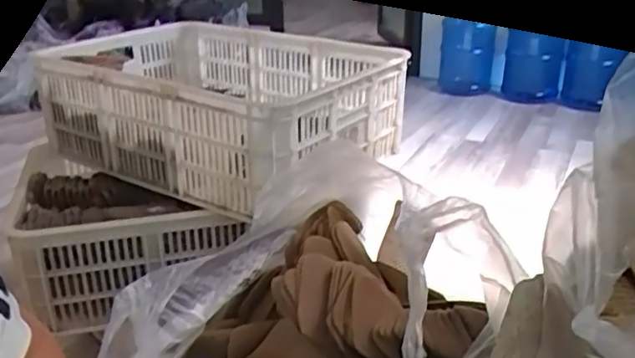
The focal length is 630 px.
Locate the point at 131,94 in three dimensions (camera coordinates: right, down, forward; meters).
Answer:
(-0.326, -0.147, 1.098)

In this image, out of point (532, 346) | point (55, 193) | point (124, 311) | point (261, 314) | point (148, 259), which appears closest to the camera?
point (532, 346)

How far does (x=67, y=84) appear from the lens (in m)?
1.206

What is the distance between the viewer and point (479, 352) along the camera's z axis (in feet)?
2.010

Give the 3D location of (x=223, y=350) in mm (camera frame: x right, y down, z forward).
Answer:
(-113, 205, 752)

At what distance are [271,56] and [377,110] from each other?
1.103 ft

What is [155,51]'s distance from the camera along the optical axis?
5.145 ft

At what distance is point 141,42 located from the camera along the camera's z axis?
1541 millimetres

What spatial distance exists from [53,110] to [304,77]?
0.546m

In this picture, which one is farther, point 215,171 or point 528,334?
point 215,171

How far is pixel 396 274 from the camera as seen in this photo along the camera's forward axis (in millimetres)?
941

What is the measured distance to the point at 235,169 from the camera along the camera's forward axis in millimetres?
1002

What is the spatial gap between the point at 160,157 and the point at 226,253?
34.3 centimetres

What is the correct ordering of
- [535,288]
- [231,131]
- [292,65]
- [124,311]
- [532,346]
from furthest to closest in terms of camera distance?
[292,65], [231,131], [124,311], [535,288], [532,346]

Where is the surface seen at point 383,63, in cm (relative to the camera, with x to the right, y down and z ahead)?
(13.6, -23.8, 128.5)

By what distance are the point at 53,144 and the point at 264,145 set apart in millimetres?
602

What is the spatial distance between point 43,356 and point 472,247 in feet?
2.146

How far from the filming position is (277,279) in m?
0.792

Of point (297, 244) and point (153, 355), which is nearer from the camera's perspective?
point (153, 355)

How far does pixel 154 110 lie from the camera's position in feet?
3.524

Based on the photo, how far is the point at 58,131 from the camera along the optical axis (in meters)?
1.294

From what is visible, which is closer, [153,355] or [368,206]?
[153,355]

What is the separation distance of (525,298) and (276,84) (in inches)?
41.75
